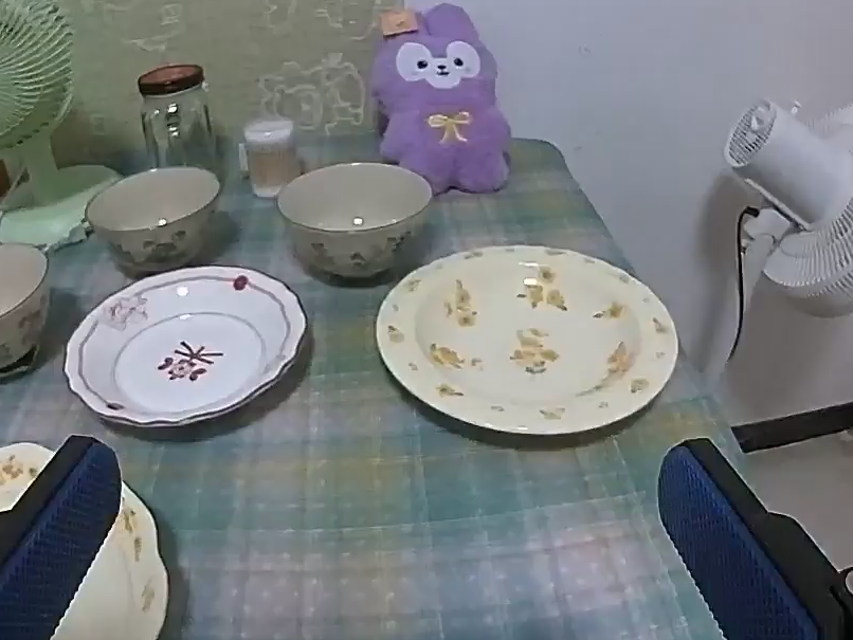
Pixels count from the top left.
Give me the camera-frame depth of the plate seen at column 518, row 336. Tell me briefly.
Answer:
18.2 inches from the camera.
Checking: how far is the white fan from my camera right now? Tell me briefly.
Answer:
Estimated at 24.6 inches.
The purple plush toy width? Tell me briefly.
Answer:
Approximately 4.8 inches.
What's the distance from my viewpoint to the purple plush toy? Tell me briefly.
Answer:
Approximately 25.7 inches.
